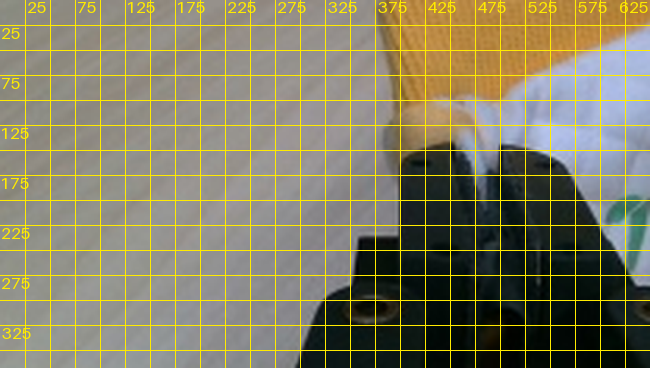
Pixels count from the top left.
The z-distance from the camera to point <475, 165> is 100 mm.
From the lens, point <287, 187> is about 227 mm away.
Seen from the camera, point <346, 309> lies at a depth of 71 mm.
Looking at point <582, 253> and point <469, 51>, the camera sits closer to point <582, 253>.
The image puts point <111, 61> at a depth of 260 mm.
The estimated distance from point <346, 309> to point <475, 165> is 39 mm.
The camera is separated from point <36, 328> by 208 mm.
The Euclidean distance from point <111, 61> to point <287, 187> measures 86 mm.
